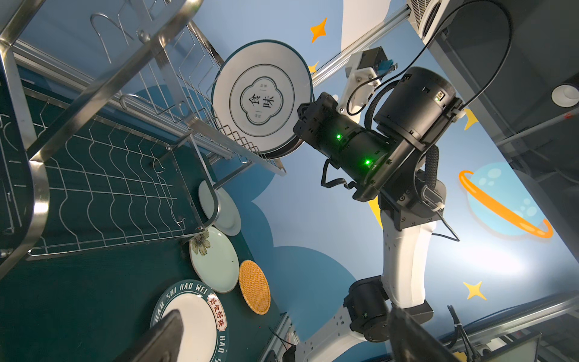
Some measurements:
- Depth of the surface at <52, 287> from the viewer in inches? Just the number.
= 11.0
- Depth of the surface at <159, 281> from the viewer in inches? Just the number.
= 16.6
- Depth of the surface at <292, 108> from the viewer in inches? Just the number.
= 15.2
- Depth of the surface at <275, 54> from the viewer in inches? Just the number.
= 14.6
- Depth of the surface at <449, 100> from the viewer in inches? Just the number.
= 7.9
- Depth of the surface at <485, 196> from the viewer in inches? Just the number.
= 26.0
